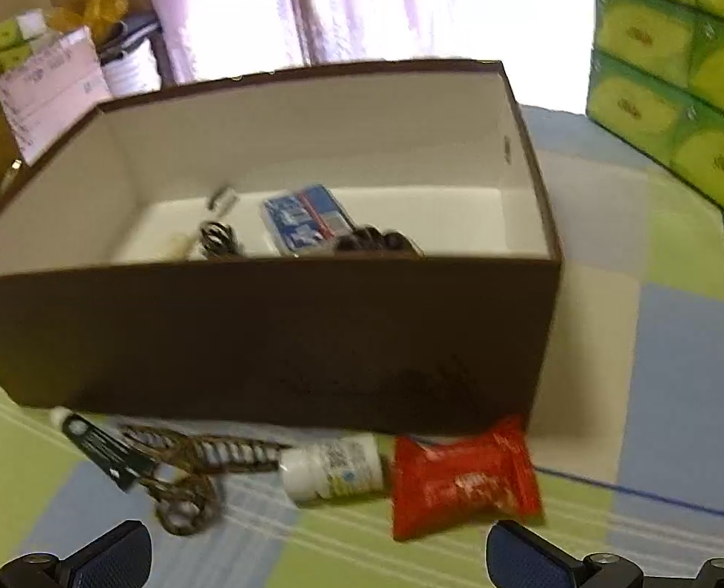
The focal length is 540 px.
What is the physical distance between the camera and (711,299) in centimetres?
32.6

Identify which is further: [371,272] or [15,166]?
[15,166]

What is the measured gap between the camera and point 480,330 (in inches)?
8.59

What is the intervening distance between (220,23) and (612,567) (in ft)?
5.340

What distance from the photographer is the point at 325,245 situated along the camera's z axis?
1.146ft

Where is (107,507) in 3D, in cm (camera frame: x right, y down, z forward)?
(-13.6, 11.1, 25.6)

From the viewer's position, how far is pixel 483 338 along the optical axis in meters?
0.220

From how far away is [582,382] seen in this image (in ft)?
0.946

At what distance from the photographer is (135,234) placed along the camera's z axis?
441mm

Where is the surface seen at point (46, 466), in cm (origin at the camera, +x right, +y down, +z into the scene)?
(-18.8, 9.7, 27.9)

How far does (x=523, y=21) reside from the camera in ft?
3.909

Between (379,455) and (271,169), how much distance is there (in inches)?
10.55

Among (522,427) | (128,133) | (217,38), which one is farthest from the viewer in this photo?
(217,38)

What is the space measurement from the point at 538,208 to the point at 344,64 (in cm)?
21.4

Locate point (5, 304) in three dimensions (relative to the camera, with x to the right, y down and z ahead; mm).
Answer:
(-183, -2, 244)

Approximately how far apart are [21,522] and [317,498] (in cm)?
17.6

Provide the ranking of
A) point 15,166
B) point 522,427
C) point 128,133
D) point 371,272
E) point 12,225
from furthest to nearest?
point 15,166, point 128,133, point 12,225, point 522,427, point 371,272

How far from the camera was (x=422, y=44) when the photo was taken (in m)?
1.309

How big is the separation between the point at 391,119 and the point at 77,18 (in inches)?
53.31

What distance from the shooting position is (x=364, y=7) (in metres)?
1.282

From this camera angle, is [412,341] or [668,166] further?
[668,166]

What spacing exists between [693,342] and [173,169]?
1.369ft

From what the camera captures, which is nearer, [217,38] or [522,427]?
[522,427]
